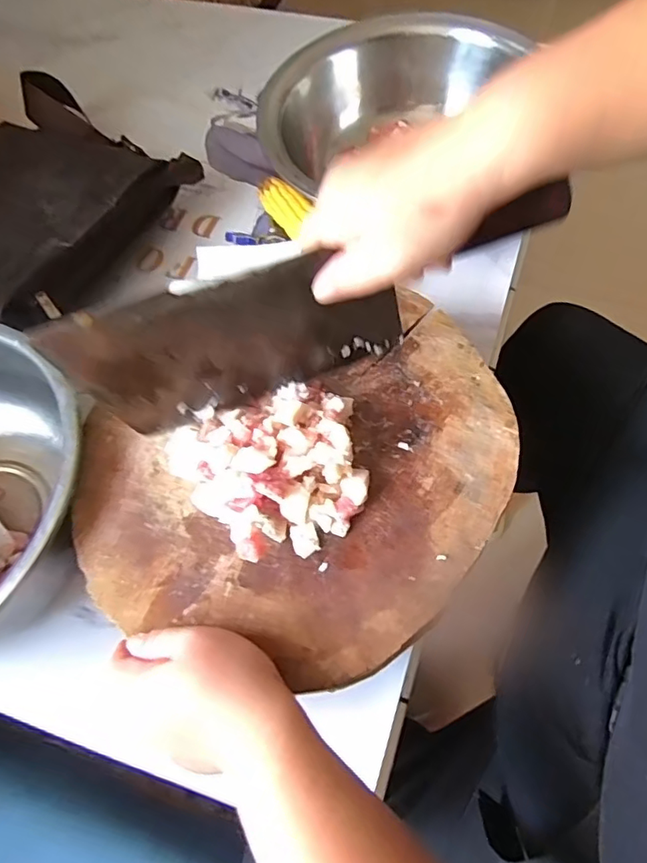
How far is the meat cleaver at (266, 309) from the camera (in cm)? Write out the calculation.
Edge pixels: (42, 354), (571, 206)
True span ≈ 33.6 cm
Span in the image = √((571 - 42)² + (354 - 206)²) = 549 px
Focal length ≈ 540 px
Depth = focal length · true span / span in the image = 540 · 33.6 / 549 = 33.0 cm
